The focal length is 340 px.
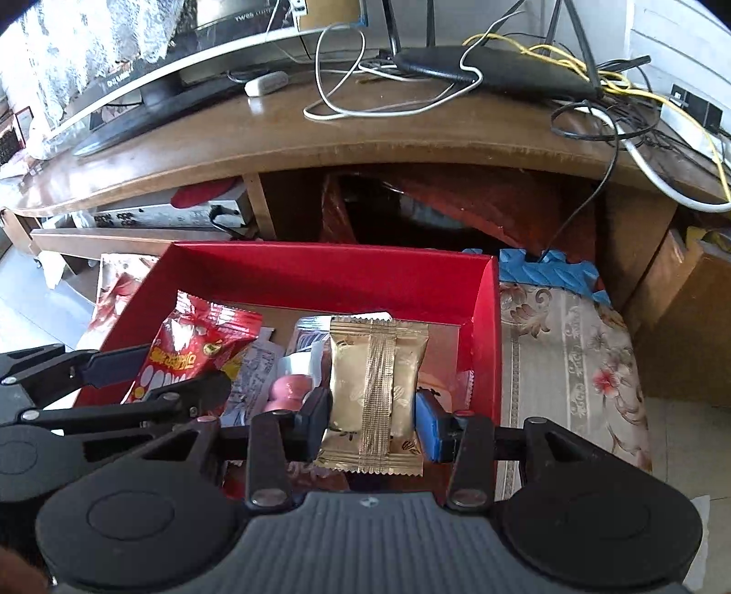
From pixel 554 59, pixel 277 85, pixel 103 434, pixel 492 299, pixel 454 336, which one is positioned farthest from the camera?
pixel 277 85

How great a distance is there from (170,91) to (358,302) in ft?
2.005

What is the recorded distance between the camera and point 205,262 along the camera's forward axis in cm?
28.1

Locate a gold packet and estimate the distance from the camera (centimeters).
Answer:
(375, 393), 13.9 centimeters

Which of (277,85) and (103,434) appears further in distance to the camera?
(277,85)

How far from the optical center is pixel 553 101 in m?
0.265

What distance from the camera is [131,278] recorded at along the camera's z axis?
0.355m

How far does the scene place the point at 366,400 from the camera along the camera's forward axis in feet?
0.453

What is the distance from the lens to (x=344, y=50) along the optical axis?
0.495 meters

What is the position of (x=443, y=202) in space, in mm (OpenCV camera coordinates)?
(74, -113, 316)

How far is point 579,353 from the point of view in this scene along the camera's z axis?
236mm

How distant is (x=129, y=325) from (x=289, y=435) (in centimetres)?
22.7

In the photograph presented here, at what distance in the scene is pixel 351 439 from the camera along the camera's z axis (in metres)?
0.132

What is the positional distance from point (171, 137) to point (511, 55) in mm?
428

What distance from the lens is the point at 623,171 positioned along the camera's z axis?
18.8 cm

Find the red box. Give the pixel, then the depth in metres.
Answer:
(328, 275), 0.261 metres

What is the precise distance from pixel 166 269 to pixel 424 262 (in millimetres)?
226

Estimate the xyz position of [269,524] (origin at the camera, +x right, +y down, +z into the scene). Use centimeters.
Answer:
(-1.7, 3.5, 4.8)

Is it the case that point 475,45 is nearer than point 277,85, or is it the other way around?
point 475,45
